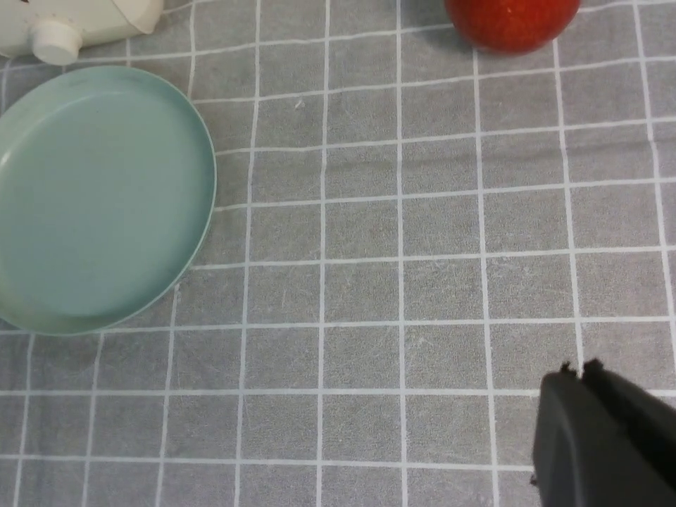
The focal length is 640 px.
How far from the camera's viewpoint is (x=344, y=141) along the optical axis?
16.08 inches

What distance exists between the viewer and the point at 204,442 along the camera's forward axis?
14.69 inches

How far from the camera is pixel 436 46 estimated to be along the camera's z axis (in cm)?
41.4

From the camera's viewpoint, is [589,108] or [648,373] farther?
[589,108]

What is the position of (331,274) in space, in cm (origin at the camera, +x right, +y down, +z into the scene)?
(-0.4, 1.3, 38.6)

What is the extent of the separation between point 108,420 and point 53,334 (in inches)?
2.53

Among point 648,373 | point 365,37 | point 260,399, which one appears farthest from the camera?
point 365,37

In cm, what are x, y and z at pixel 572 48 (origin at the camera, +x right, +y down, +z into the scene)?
(14.3, -12.5, 39.5)

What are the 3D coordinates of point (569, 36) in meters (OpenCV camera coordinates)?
(0.142, -0.133, 0.398)

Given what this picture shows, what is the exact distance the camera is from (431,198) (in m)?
0.386

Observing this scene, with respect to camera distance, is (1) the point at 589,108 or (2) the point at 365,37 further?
(2) the point at 365,37

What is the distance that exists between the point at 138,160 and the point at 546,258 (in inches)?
10.60

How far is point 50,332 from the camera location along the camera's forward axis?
396 mm

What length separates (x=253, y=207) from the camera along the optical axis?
407 mm

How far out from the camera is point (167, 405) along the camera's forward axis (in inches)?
15.09

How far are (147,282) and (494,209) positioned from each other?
0.219 metres

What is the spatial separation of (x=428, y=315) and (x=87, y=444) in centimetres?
22.1

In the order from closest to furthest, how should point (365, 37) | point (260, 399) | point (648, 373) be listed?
point (648, 373)
point (260, 399)
point (365, 37)

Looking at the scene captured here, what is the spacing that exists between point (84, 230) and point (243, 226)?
111mm

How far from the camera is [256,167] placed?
0.415 meters

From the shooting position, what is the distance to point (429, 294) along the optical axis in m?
0.371

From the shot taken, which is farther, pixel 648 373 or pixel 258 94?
pixel 258 94
